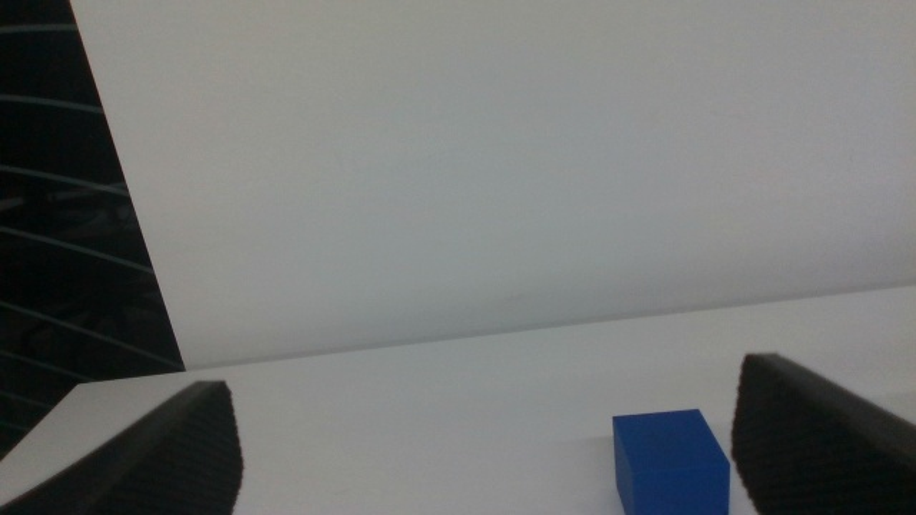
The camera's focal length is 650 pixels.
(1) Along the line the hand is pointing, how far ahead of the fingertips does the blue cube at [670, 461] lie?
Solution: The forward offset of the blue cube at [670, 461] from the gripper's fingertips along the approach axis is 6.6 in.
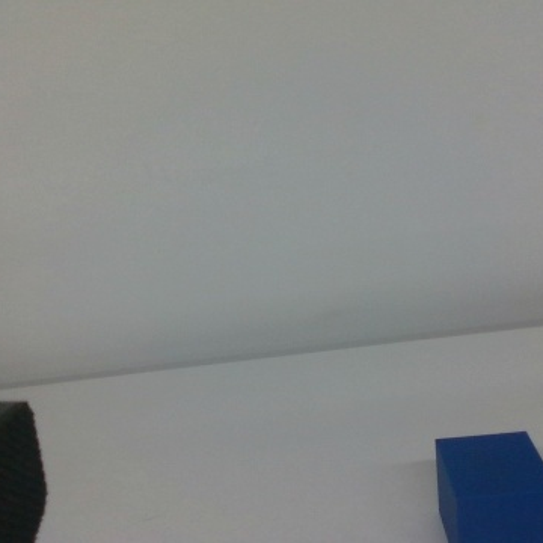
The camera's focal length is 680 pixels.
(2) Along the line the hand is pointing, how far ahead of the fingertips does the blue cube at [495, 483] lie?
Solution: The forward offset of the blue cube at [495, 483] from the gripper's fingertips along the approach axis is 6.7 in.
